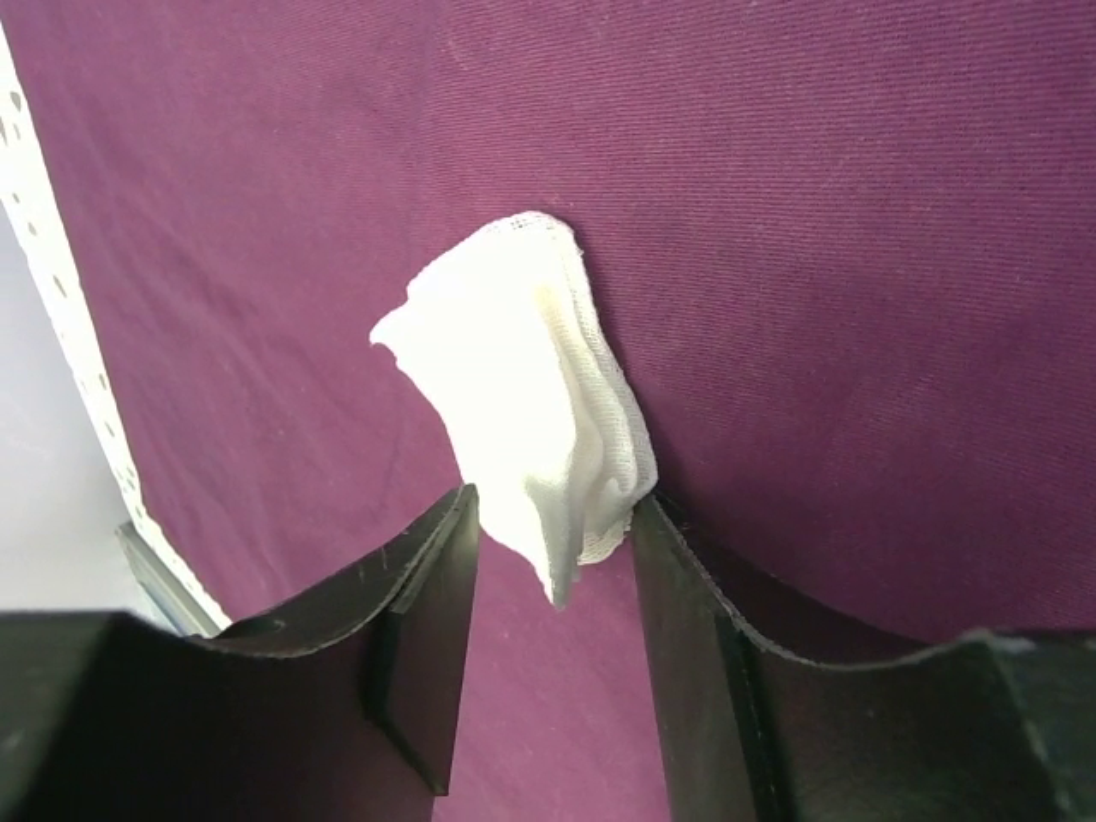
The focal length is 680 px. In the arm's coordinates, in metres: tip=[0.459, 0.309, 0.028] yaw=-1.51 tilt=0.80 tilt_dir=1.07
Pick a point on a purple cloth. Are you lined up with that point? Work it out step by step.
Purple cloth: at (827, 201)
Where the gripper would land if lowered vertically: (555, 502)
Gap right in the image ≈ 0.045 m
Gap up in the image ≈ 0.068 m
Image right, in the arm's axes = (cos(yaw), sin(yaw)) = (cos(-1.51), sin(-1.51)) = (0.061, -0.998)
Image up, in the arm's axes = (-sin(yaw), cos(yaw)) = (0.998, 0.061)
Move = gap right · image right + gap up · image up = 0.045 · (0.061, -0.998) + 0.068 · (0.998, 0.061) = (0.071, -0.041) m
Goal = tip + move = (0.459, 0.309) + (0.071, -0.041) = (0.530, 0.268) m
Length of the move = √(0.071² + (-0.041)²) = 0.082 m
Lined up (within 0.02 m)? 0.082 ≥ 0.02, so no
